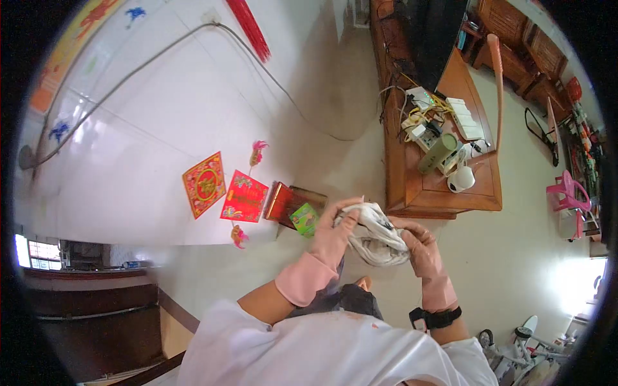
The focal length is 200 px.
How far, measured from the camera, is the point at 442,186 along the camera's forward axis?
0.61 metres

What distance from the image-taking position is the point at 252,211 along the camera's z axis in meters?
0.86

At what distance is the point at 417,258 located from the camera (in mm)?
315

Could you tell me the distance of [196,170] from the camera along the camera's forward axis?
0.47 meters

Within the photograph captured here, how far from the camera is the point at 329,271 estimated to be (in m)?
0.31

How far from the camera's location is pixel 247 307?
0.916 feet

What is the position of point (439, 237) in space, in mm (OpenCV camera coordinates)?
(816, 233, 1076)

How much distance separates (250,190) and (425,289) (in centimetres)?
71.5

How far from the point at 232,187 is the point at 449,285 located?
0.70m

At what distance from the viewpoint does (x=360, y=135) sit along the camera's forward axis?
4.133 feet

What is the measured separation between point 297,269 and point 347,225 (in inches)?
4.34

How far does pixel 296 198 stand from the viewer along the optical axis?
4.039ft

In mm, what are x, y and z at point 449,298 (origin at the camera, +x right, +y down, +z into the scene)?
(257, 185, 275)

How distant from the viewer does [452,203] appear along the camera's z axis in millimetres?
585

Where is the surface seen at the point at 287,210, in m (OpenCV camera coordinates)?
(-0.157, 0.052, 1.148)

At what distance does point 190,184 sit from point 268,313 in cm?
39.5
